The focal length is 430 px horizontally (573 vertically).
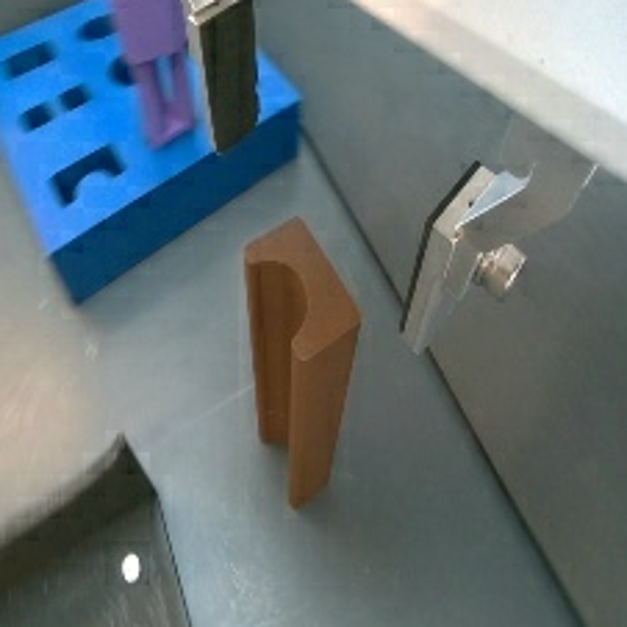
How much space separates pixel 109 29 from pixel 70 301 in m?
0.23

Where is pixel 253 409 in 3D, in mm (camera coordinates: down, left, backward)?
(51, 43, -311)

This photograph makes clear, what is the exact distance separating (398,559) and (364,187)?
0.732 ft

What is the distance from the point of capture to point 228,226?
1.248 feet

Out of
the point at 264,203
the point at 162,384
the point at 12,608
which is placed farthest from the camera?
the point at 264,203

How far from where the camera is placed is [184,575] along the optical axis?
263 mm

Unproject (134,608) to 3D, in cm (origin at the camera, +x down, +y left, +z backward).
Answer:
(12.8, 10.3, -24.8)

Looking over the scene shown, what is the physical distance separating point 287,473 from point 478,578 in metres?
0.13

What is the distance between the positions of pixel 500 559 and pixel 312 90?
0.34 meters

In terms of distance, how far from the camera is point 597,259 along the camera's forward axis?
0.26m

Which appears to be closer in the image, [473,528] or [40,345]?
[473,528]

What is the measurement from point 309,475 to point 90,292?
0.21m

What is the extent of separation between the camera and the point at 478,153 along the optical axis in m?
0.32

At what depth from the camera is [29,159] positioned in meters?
0.33

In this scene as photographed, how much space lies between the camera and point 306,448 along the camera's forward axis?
0.22 meters

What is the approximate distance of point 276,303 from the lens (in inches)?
7.68

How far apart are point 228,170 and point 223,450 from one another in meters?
0.18

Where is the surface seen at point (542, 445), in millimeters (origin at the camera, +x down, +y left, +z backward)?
(62, -144, -278)

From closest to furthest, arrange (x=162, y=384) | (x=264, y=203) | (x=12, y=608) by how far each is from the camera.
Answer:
1. (x=12, y=608)
2. (x=162, y=384)
3. (x=264, y=203)

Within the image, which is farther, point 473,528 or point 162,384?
point 162,384

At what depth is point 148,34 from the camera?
0.934 ft

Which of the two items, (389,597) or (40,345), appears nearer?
(389,597)

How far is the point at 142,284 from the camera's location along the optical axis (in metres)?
0.35
